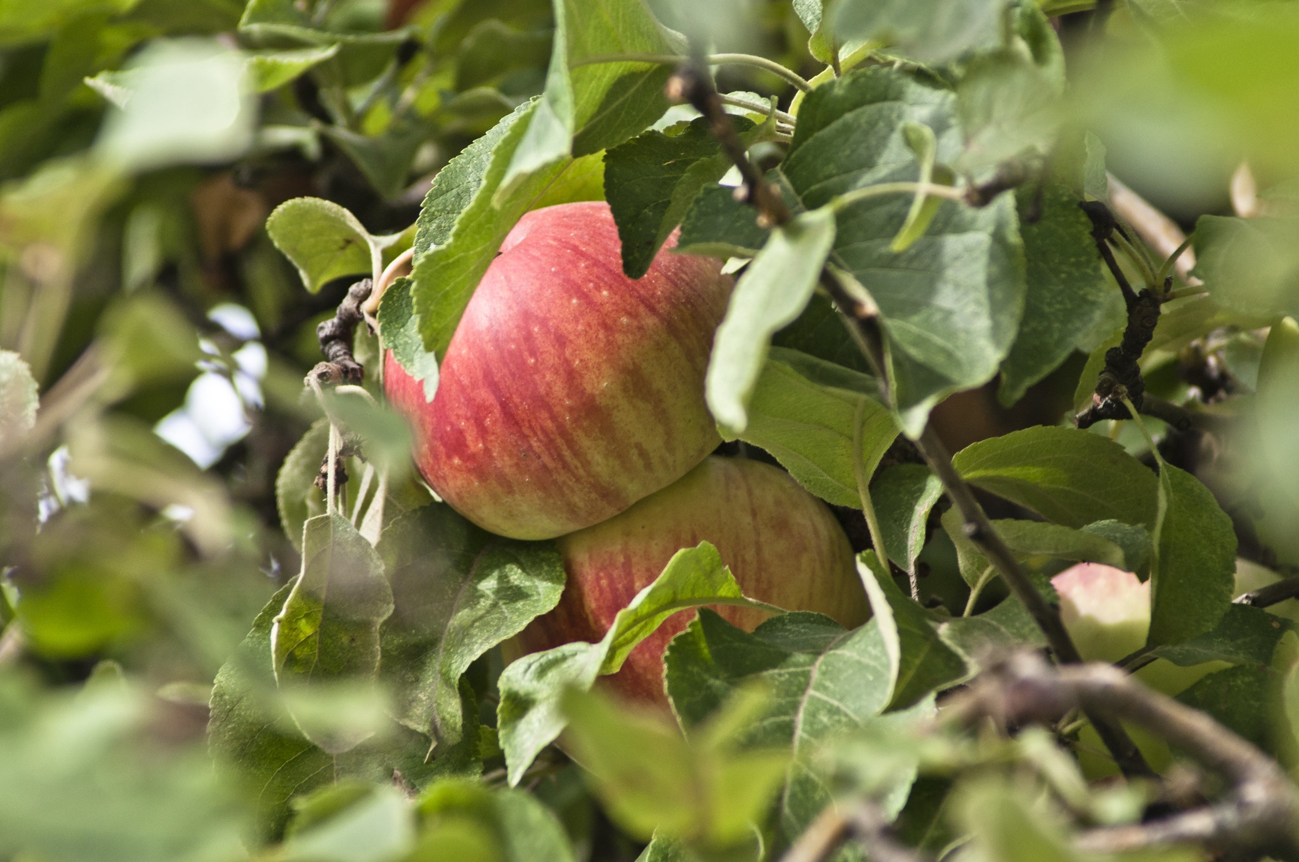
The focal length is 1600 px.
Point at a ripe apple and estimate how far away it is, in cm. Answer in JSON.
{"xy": [746, 542], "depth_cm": 40.2}
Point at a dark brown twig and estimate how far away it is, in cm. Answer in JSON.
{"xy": [876, 357], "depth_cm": 30.0}
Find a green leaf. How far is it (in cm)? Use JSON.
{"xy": [942, 263], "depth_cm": 29.7}
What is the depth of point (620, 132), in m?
0.357
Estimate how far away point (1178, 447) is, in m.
0.492
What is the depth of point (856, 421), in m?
0.372
